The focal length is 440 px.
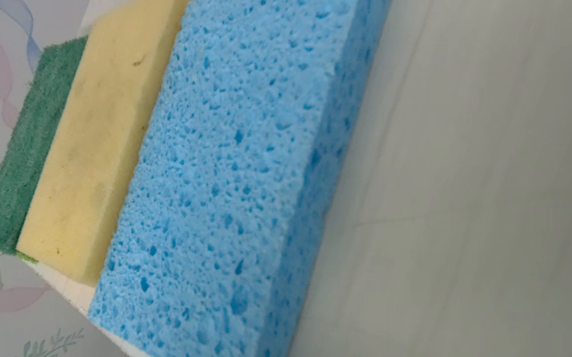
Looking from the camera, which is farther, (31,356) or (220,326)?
(31,356)

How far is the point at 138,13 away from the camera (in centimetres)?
18.1

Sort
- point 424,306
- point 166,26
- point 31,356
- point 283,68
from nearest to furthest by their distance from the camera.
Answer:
point 424,306
point 283,68
point 166,26
point 31,356

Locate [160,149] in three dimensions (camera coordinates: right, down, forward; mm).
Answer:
(-45, -10, 150)

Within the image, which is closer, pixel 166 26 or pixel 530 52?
pixel 530 52

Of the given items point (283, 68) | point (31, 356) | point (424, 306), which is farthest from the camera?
point (31, 356)

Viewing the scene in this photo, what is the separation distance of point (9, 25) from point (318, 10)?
1.901ft

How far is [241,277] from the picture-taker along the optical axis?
10.9 cm

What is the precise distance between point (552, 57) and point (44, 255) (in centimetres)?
16.9

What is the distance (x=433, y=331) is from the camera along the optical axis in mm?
96

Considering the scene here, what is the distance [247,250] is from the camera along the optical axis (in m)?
0.111

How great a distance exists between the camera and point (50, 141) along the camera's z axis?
0.645 ft

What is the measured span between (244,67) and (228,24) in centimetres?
2.2

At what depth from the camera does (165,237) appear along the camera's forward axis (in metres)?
0.132

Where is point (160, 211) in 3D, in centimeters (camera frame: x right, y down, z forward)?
(-4.1, 1.0, 13.8)

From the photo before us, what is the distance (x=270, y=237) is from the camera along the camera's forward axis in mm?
109

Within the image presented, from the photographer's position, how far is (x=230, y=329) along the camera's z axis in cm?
10.6

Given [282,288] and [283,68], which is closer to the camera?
[282,288]

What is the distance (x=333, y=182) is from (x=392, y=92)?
25mm

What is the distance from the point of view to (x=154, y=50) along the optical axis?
0.165 meters

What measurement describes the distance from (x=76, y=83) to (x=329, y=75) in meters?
0.138

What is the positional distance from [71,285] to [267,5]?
0.134m

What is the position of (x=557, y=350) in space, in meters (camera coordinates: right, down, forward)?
(0.044, 0.028, 0.086)
